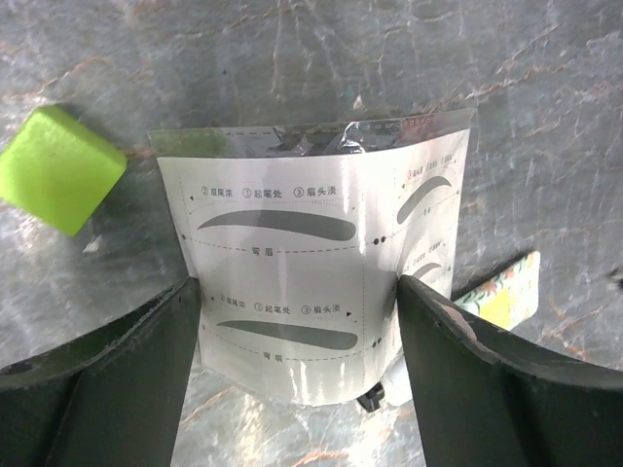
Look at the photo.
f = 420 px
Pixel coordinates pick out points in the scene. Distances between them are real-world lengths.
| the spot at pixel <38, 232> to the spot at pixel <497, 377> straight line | 13 cm |
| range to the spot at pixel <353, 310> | 13 cm |
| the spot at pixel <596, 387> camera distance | 5 cm |
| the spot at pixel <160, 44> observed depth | 13 cm |
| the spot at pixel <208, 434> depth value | 18 cm |
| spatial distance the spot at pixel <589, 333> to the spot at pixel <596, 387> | 25 cm |
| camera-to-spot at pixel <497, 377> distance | 7 cm |
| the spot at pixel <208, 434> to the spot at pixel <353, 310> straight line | 9 cm |
